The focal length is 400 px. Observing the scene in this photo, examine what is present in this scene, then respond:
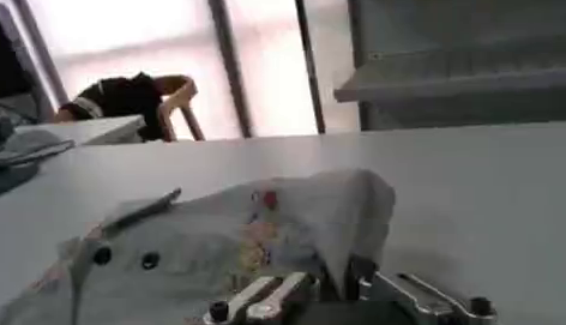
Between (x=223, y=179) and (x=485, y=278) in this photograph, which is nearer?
(x=485, y=278)

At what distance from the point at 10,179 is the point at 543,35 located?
1384 mm

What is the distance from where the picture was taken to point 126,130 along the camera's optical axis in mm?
948

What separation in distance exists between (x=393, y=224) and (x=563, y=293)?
0.133 m

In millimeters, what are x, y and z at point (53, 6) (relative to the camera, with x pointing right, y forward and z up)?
(-1192, 2258, 811)

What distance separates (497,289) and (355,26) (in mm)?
1271

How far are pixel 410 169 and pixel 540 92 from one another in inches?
41.39

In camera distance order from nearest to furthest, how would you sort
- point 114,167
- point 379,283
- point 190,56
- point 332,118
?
1. point 379,283
2. point 114,167
3. point 332,118
4. point 190,56

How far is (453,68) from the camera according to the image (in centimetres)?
105.6

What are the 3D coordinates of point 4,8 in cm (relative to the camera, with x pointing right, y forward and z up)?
(-148.1, 234.0, 81.5)

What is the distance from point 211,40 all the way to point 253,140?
1.459 metres

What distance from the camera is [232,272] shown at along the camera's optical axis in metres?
0.273

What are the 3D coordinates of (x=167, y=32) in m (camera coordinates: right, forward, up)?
(-0.556, 2.042, 0.627)

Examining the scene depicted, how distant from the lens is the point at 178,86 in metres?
1.886

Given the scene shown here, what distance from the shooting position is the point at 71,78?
2.434 meters

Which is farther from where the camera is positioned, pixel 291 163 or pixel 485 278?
pixel 291 163

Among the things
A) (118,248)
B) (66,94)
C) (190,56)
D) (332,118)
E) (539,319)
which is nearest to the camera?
(539,319)

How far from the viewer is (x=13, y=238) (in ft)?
1.556

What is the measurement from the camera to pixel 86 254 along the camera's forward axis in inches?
13.22

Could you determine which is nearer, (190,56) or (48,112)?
(190,56)

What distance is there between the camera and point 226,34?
73.56 inches

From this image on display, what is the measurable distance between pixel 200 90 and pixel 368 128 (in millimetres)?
983

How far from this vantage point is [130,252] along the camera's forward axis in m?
0.324
